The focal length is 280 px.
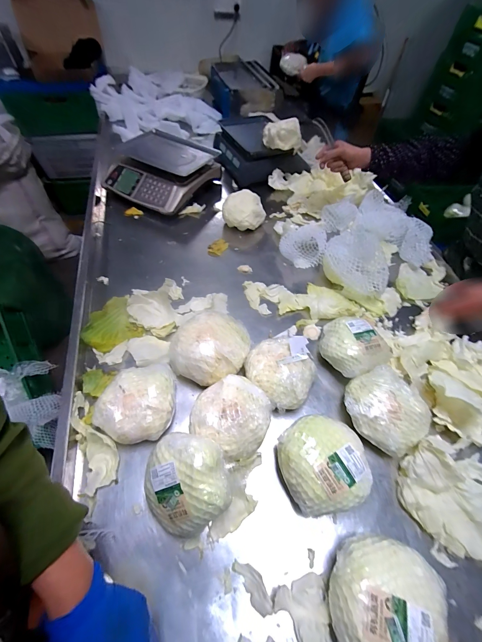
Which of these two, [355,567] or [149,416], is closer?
[355,567]

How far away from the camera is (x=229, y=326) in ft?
2.056

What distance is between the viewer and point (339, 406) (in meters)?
0.633

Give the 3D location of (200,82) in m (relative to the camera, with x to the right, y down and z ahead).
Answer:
(-0.245, -1.437, 1.673)

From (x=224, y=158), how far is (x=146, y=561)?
133.4cm

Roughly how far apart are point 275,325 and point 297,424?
0.295m

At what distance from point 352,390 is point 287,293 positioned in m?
0.335

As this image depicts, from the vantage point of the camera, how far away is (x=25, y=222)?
1661 millimetres

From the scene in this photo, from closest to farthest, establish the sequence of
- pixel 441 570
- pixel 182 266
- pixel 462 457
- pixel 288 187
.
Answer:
1. pixel 441 570
2. pixel 462 457
3. pixel 182 266
4. pixel 288 187

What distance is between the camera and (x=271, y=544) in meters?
0.489

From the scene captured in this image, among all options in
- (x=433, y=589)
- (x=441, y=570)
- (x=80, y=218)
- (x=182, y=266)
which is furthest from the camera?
(x=80, y=218)

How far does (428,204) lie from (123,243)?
2.264m

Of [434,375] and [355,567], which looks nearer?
[355,567]

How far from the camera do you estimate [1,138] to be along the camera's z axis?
58.01 inches

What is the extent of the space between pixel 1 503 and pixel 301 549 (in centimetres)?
45.5

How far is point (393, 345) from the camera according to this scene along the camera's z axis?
71.2 centimetres

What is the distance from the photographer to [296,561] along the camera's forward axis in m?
0.475

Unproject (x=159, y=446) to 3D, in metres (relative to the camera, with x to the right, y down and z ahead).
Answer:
(-0.139, 0.214, 0.475)

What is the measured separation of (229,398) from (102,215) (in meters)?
0.873

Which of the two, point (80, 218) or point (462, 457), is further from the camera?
point (80, 218)

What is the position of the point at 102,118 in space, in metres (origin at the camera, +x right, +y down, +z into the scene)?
(-0.797, -1.168, 1.604)

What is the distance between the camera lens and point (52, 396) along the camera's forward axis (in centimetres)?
114.0

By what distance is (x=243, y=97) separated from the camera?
141.8 cm
